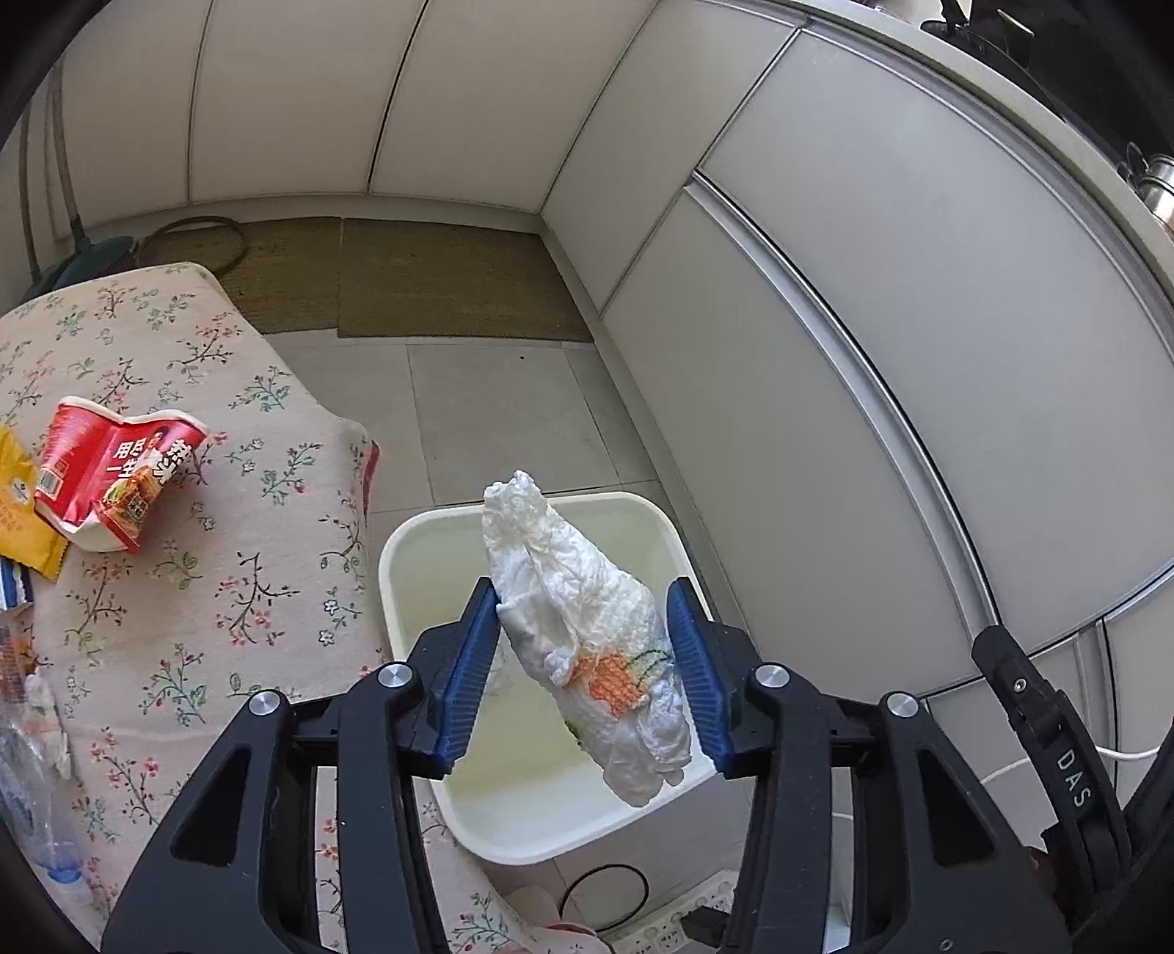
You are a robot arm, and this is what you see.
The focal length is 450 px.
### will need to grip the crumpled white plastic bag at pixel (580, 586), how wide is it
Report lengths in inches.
1.5 in

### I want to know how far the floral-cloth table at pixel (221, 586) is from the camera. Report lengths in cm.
19.3 cm

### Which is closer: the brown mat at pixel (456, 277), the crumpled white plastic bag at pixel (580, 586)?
the crumpled white plastic bag

